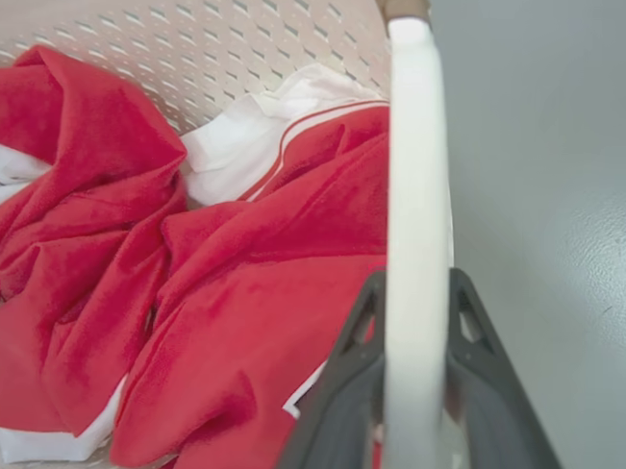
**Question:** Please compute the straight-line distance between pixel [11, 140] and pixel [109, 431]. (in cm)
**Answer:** 13.4

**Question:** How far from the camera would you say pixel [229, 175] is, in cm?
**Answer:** 23.5

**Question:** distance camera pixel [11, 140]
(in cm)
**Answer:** 22.5

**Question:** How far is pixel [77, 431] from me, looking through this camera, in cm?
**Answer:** 22.3

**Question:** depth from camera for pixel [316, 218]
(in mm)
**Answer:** 181

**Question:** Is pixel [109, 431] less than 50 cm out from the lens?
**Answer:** yes

